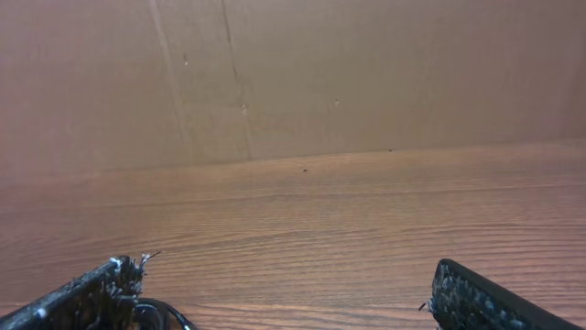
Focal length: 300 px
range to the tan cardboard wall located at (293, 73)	579 mm
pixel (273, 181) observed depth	558 mm
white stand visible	No
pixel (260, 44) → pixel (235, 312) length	460 mm
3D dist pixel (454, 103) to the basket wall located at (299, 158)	Basket wall not found
